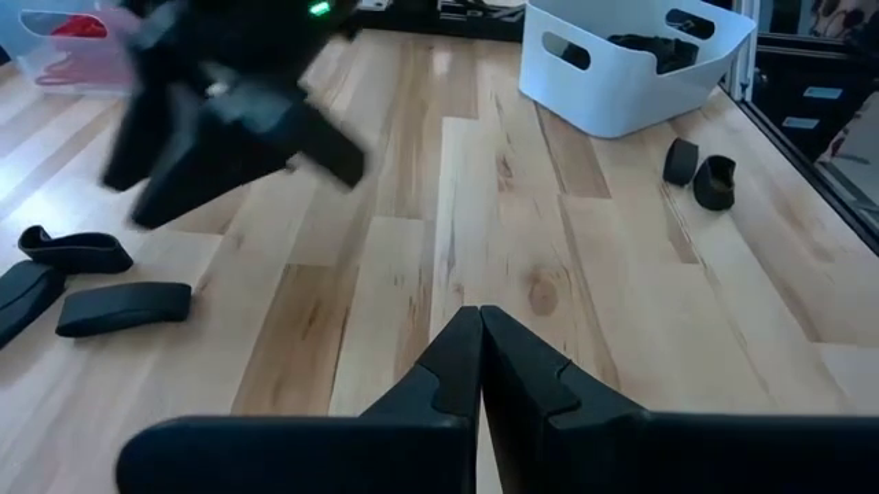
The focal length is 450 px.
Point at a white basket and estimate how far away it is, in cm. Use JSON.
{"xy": [614, 98], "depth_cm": 36.8}
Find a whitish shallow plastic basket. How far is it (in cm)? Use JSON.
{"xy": [72, 63], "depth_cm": 35.9}
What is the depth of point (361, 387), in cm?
21.3
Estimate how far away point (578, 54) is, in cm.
38.4
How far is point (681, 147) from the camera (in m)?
0.373
